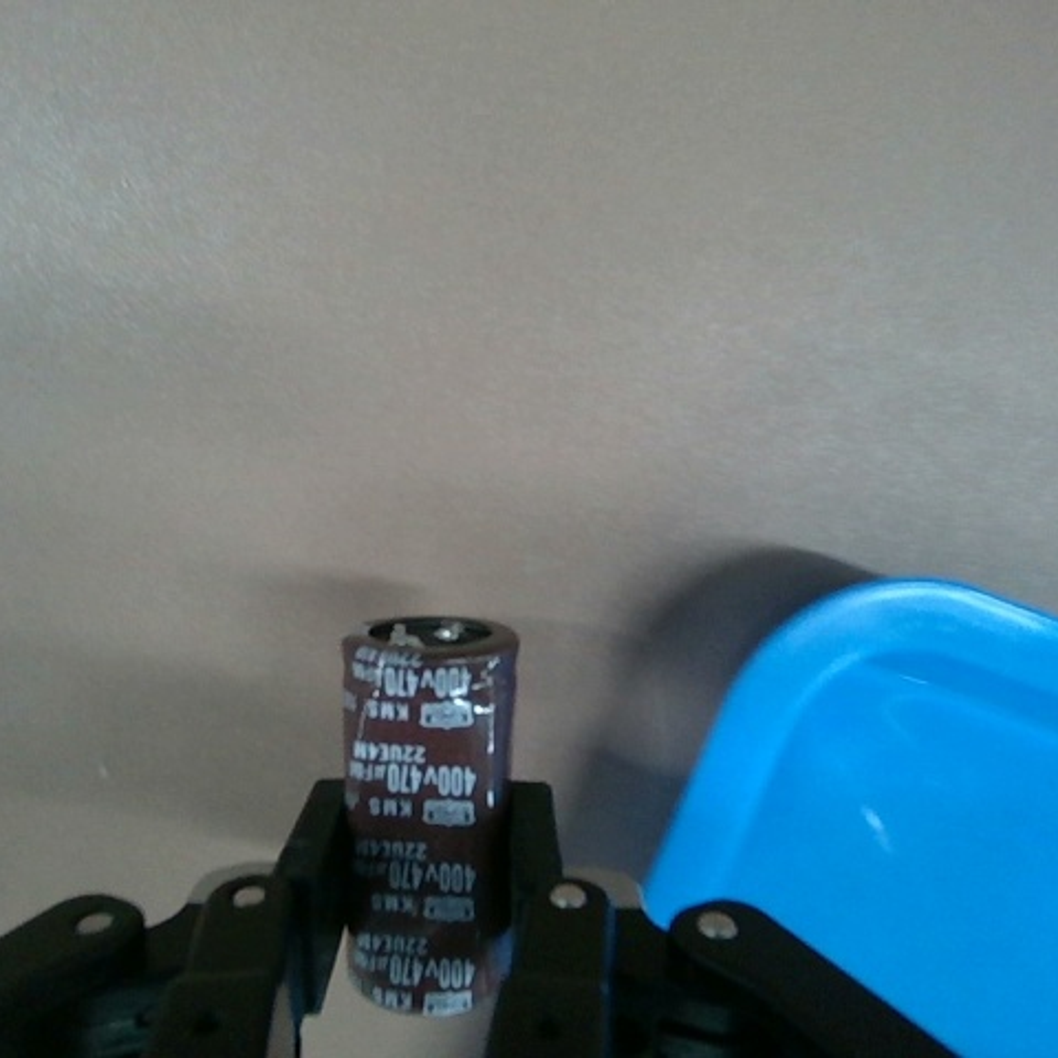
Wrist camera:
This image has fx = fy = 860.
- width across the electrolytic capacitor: 2.5 cm
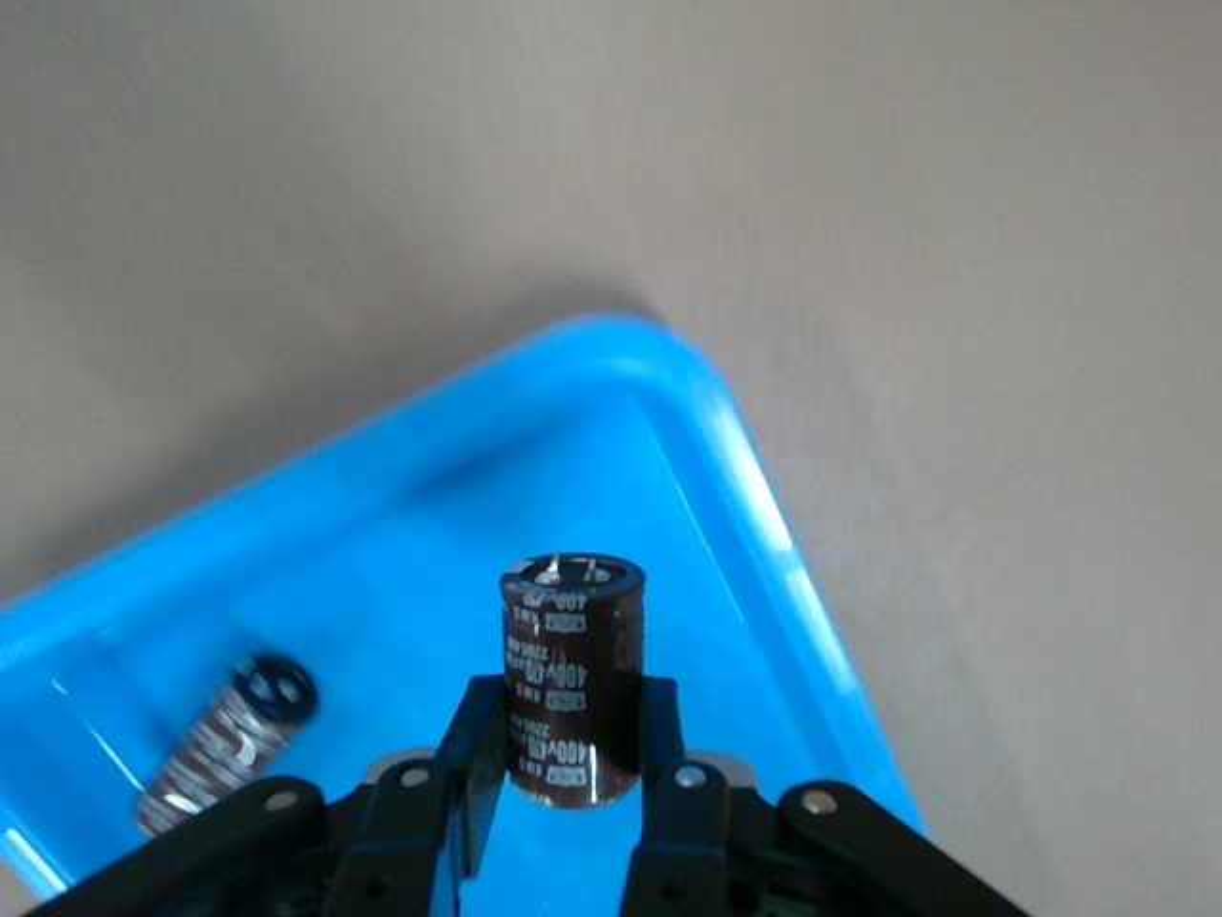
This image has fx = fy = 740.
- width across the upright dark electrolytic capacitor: 2.7 cm
